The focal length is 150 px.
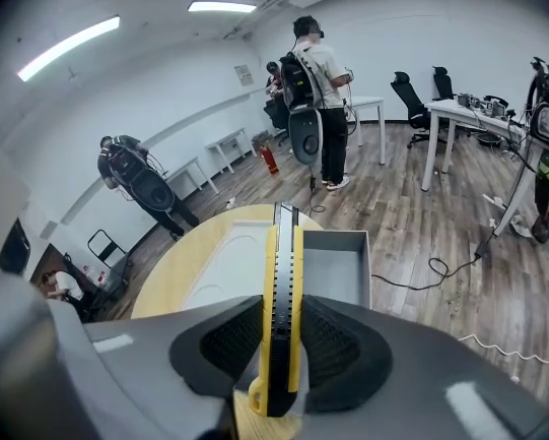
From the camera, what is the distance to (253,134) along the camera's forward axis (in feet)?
11.271

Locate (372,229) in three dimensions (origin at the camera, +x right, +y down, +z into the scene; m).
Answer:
(0.694, 0.065, 0.959)

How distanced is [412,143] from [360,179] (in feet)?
3.819

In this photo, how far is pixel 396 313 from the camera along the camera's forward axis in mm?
553

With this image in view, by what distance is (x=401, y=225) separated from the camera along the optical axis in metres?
0.871

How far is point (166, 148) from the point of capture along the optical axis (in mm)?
2380

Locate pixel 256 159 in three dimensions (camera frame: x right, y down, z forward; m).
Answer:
(-0.382, -1.245, 3.017)

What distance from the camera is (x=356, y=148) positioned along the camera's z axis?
1.871 meters

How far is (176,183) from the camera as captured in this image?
106.40 inches

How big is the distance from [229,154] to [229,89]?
144.8 centimetres

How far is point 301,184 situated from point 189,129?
249.1 centimetres

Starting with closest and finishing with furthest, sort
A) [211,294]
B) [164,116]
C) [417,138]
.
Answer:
1. [211,294]
2. [417,138]
3. [164,116]

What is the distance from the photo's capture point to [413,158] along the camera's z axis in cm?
129.3

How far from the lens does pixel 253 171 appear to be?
260.5 centimetres

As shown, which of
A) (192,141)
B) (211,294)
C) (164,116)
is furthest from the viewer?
(192,141)

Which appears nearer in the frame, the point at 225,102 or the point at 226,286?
the point at 226,286

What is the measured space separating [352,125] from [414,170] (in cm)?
209.3

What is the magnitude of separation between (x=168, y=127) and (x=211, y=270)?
127.07 inches

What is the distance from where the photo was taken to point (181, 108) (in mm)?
2245

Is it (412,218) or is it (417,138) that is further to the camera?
(417,138)

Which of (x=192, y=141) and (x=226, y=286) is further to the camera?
(x=192, y=141)

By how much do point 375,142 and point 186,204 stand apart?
341.9 cm

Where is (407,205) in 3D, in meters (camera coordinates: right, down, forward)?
(1.034, -0.113, 0.951)
